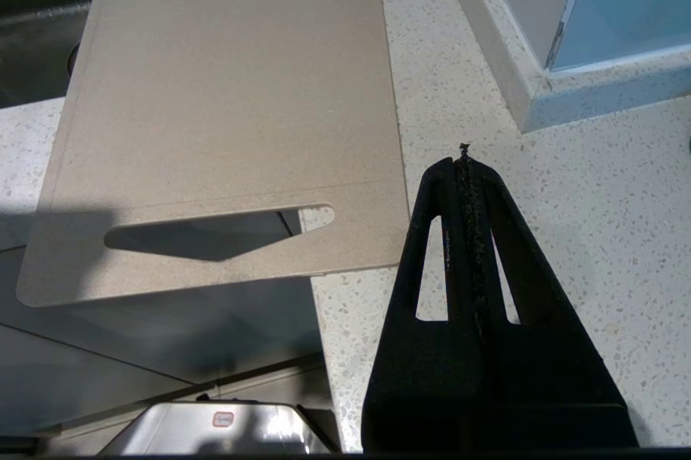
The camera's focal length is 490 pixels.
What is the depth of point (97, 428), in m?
1.092
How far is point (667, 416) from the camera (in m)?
0.272
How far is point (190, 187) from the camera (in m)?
0.341
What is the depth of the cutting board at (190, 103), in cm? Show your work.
Real size ≈ 25.8 cm
Edges: (62, 118), (391, 80)
Apparent size = √((391 − 62)² + (118 − 80)²) = 331 px
Distance = focal length × real size / apparent size = 490 × 25.8 / 331 = 38.2 cm
